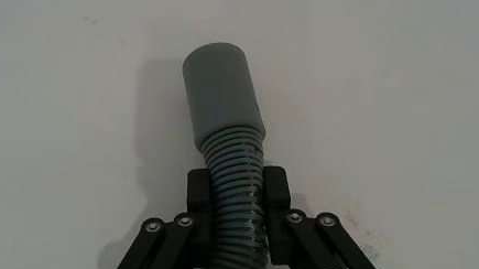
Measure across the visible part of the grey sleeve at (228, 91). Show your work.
Real size ≈ 2.8 cm
Edges: (187, 100), (253, 87)
Size in the image = √((253 − 187)² + (100 − 87)²) = 67 px
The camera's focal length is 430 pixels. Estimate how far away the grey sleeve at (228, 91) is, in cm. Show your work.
Distance = focal length × real size / size in the image = 430 × 2.8 / 67 = 18.0 cm
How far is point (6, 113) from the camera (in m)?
0.191
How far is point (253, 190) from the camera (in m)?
0.164
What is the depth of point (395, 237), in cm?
17.0
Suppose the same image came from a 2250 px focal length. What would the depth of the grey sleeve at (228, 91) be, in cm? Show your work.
Distance = focal length × real size / size in the image = 2250 × 2.8 / 67 = 94.0 cm
